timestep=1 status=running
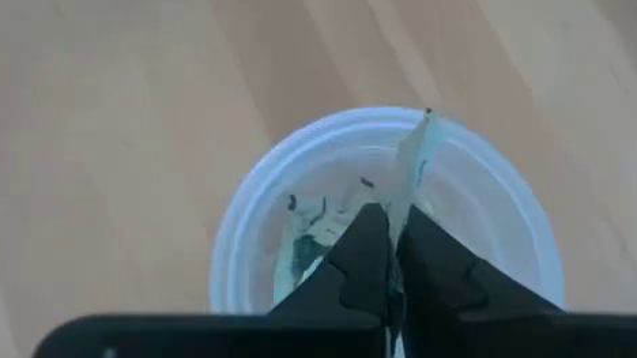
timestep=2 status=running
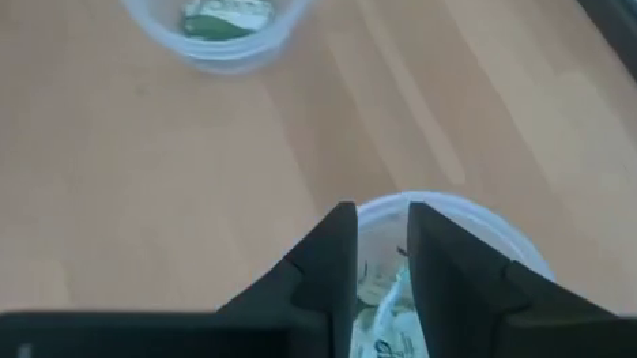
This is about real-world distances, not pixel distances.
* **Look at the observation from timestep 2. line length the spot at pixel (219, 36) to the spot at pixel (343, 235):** 0.222 m
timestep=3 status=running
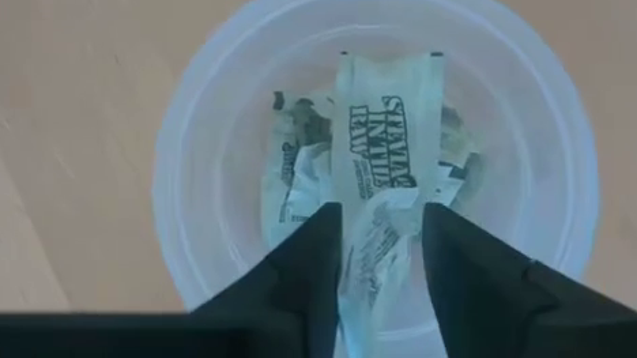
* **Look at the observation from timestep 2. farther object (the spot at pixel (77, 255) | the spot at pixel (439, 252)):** the spot at pixel (77, 255)
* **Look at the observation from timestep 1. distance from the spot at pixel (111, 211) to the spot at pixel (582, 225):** 0.238 m
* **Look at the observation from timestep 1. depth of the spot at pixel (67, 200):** 0.214 m
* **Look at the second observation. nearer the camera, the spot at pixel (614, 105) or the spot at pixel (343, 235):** the spot at pixel (343, 235)
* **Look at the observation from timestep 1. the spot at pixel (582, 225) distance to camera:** 0.228 m
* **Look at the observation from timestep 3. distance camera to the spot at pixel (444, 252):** 0.088 m
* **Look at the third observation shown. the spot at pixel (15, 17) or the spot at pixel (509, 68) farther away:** the spot at pixel (15, 17)
